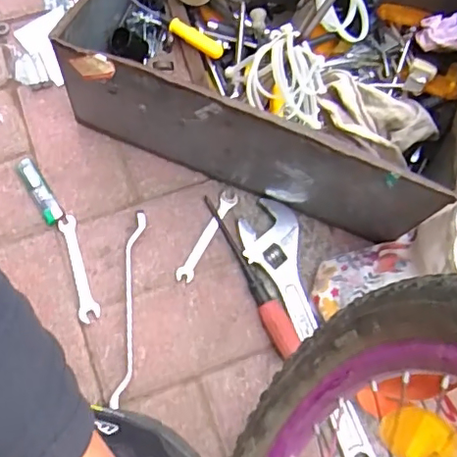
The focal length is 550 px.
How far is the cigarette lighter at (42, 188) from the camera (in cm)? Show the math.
Edge pixels: (21, 159), (57, 223)
Real size across the view: about 8.5 cm
Size in the image = sqrt((57 - 21)^2 + (223 - 159)^2) = 73 px
Depth = focal length * real size / size in the image = 550 * 8.5 / 73 = 64.0 cm
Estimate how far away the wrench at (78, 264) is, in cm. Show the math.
Edge pixels: (67, 214), (91, 322)
Real size across the view: about 12.4 cm
Size in the image = sqrt((91 - 67)^2 + (322 - 214)^2) = 111 px
Depth = focal length * real size / size in the image = 550 * 12.4 / 111 = 61.4 cm
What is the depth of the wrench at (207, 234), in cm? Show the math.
Edge pixels: (232, 192), (180, 281)
Real size across the view: about 12.0 cm
Size in the image = sqrt((232 - 180)^2 + (281 - 192)^2) = 103 px
Depth = focal length * real size / size in the image = 550 * 12.0 / 103 = 64.1 cm
